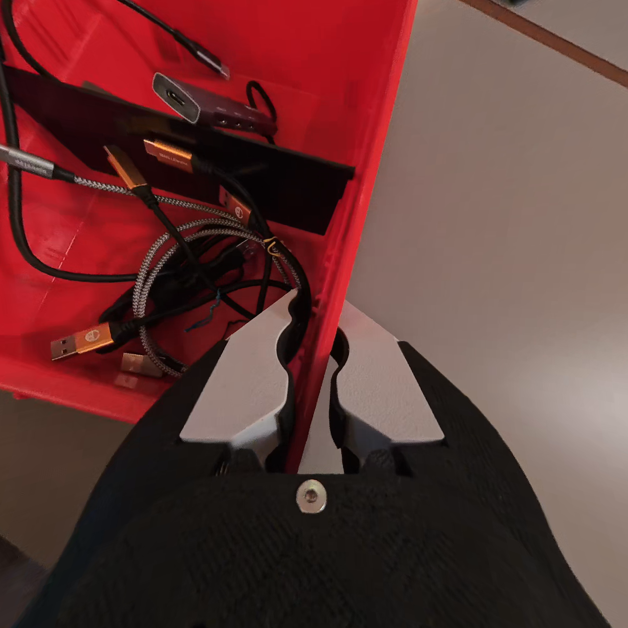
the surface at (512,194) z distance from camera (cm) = 22.9
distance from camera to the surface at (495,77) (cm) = 25.3
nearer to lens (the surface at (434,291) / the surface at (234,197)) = surface at (234,197)
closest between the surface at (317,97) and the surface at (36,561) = surface at (36,561)
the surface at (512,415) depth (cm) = 19.4
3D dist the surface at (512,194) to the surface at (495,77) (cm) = 12.5
